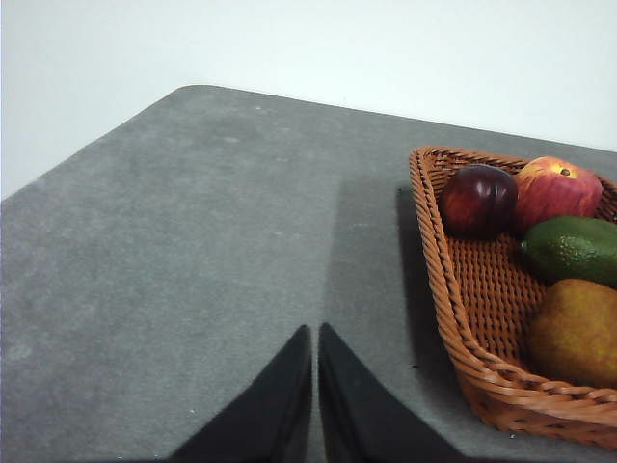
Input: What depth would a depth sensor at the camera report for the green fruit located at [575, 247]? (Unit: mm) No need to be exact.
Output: 318 mm
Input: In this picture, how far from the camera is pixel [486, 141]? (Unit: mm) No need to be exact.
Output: 657 mm
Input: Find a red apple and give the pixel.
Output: [559, 190]
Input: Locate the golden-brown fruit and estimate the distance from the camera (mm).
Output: [576, 331], 243 mm
